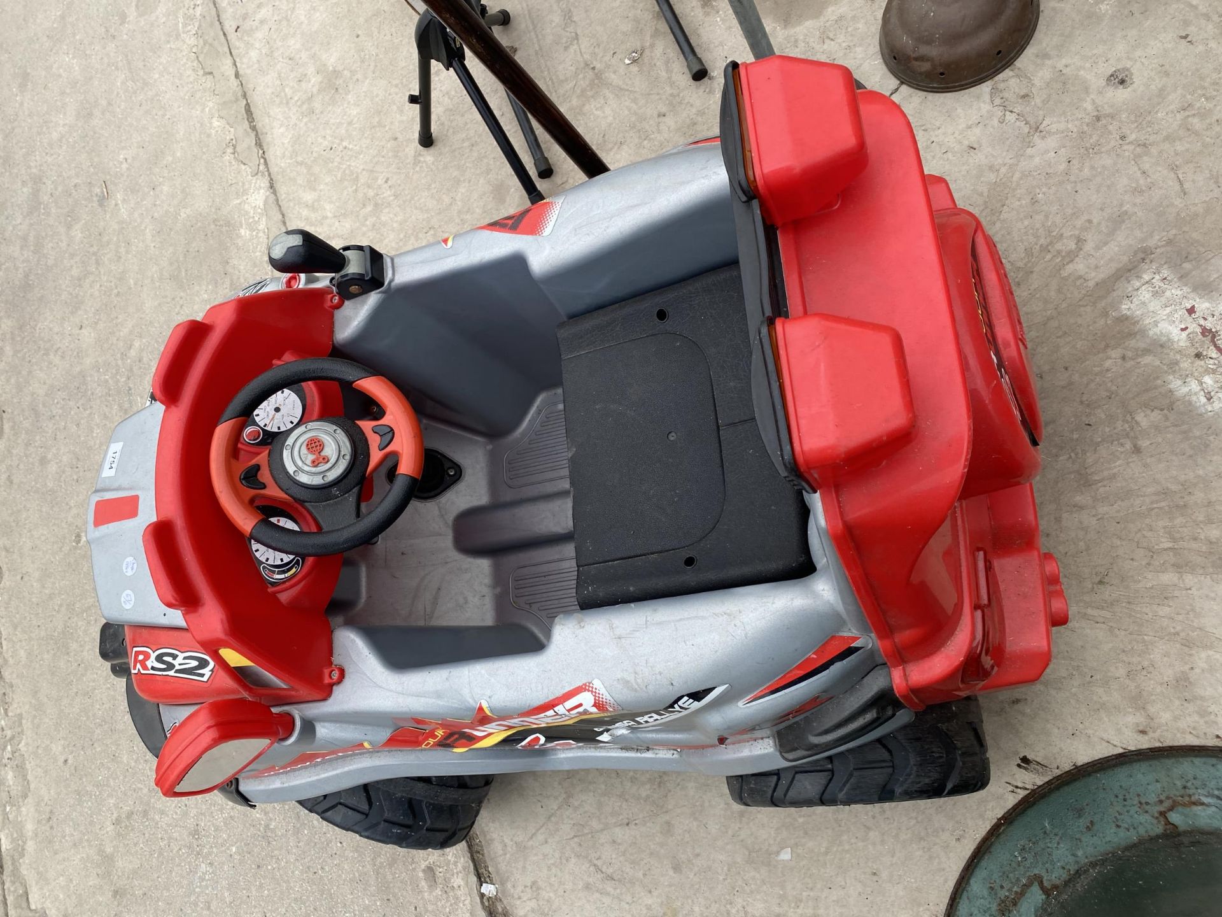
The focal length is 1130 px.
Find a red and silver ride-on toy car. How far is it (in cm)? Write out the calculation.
Location: (594, 490)
Edge pixels: (103, 608), (1026, 381)
Size in the image = √((1026 − 103)² + (608 − 381)²) = 951 px
True size ≈ 112.9 cm
Distance from the camera = focal length × true size / size in the image = 1130 × 112.9 / 951 = 134.2 cm
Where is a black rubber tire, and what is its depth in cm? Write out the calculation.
Location: (885, 765)
Edge pixels: (733, 800), (985, 744)
Size in the image = √((985 − 733)² + (800 − 744)²) = 258 px
True size ≈ 31.6 cm
Distance from the camera = focal length × true size / size in the image = 1130 × 31.6 / 258 = 138.4 cm
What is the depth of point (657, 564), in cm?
129.4
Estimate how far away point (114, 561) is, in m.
1.392
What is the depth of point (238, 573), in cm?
136.3
